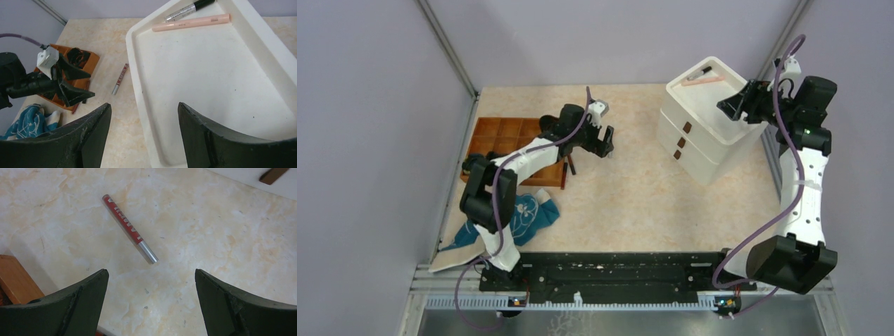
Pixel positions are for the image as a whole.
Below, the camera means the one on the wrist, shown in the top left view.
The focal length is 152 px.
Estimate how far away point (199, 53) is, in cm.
24.0
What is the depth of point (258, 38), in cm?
18.3
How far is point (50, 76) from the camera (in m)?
0.389
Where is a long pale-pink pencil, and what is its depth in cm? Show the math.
Location: (191, 22)
Edges: (152, 28), (230, 18)
Apparent size = sqrt((230 - 152)^2 + (28 - 18)^2) = 79 px
Physical size: about 13.3 cm
Distance from the camera = focal length * physical size / apparent size = 152 * 13.3 / 79 = 25.6 cm
